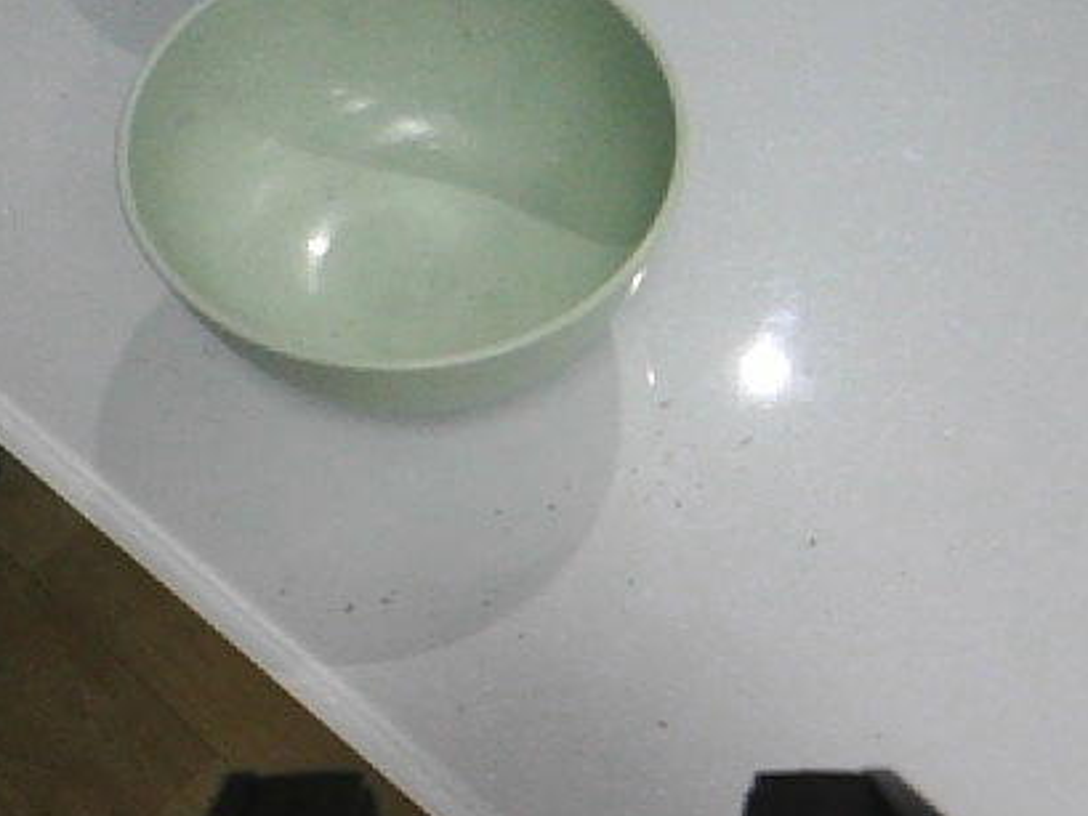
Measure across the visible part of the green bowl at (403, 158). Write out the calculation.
Physical size ≈ 12.9 cm
Edge pixels: (136, 93), (659, 217)
Size in the image = sqrt((659 - 136)^2 + (217 - 93)^2) = 537 px
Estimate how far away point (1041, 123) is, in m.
0.40
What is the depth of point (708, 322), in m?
0.36
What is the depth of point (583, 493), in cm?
33.8
